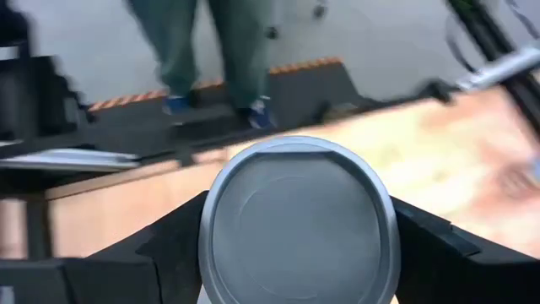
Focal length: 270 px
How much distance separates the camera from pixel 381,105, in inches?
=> around 19.7 in
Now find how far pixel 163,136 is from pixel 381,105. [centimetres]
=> around 38.1 cm
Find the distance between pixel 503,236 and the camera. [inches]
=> around 17.8 in
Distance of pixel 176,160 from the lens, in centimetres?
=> around 39.4 cm
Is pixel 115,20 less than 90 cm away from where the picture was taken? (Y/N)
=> N
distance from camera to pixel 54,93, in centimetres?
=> around 41.2 cm
